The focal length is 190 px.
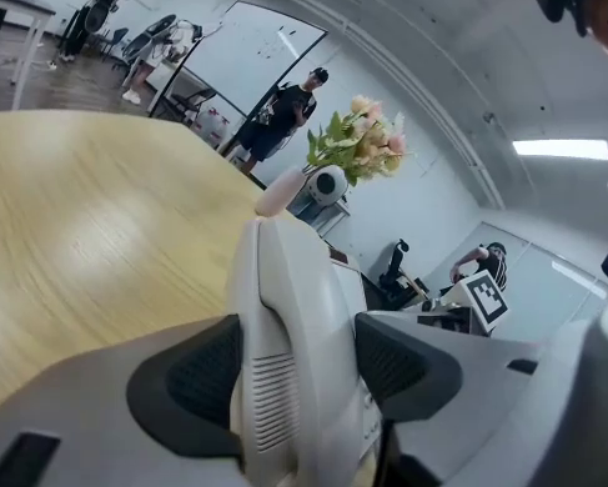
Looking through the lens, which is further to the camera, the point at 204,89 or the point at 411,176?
the point at 411,176

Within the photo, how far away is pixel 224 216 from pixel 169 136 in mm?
276

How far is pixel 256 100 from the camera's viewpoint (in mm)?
1138

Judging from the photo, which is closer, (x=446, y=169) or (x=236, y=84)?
(x=236, y=84)

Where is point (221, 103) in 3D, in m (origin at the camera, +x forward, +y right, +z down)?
(2.554, -1.405, -2.380)

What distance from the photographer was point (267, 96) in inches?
43.97

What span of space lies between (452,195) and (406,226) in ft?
3.66

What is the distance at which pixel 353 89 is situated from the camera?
2482mm

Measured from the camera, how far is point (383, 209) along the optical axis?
3.18 m

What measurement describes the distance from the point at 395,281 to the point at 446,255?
1.34 meters

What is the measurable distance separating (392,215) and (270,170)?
2.31 metres

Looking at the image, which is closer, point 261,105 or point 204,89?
point 261,105

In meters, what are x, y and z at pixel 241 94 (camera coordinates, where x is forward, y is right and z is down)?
(1.156, -0.479, -1.143)

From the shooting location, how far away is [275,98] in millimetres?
1675

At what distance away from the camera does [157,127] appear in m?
0.33

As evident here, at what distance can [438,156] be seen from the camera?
9.104 ft

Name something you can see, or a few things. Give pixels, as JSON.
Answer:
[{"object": "handset", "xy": [282, 335]}]

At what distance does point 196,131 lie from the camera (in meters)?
2.41
